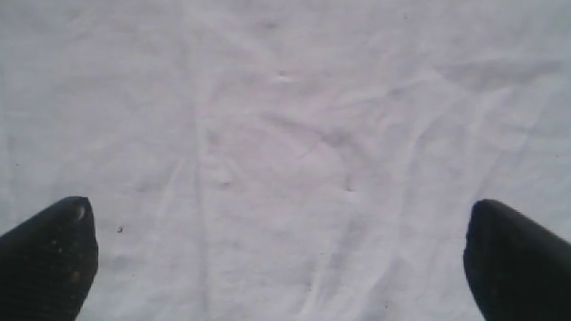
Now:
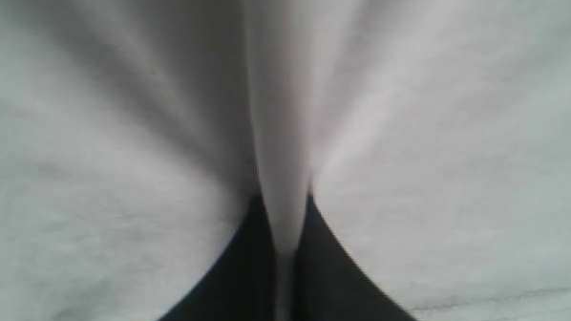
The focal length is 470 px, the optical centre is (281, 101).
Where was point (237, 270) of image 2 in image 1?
on the gripper
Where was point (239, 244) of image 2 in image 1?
on the gripper
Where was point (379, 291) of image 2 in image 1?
on the gripper
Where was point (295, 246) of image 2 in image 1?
on the gripper
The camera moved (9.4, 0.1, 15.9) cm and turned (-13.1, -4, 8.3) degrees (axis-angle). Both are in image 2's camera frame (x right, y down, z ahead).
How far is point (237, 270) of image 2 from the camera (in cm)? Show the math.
Same point in image 1: it moves with the camera, so can't triangulate
Depth by eye ≈ 8.2 cm
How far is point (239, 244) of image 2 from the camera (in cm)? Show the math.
Same point in image 1: it moves with the camera, so can't triangulate
Depth by eye ≈ 9.1 cm
